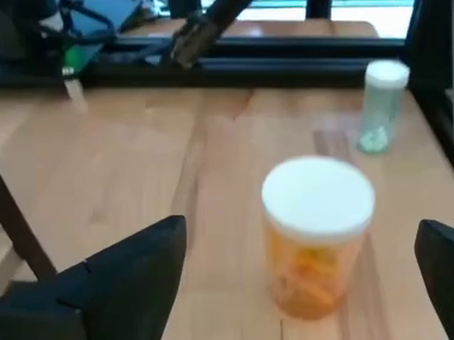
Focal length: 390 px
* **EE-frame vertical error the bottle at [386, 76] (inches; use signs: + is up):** 1
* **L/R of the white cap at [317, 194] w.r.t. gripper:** right
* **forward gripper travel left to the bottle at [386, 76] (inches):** 6
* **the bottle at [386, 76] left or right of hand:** right
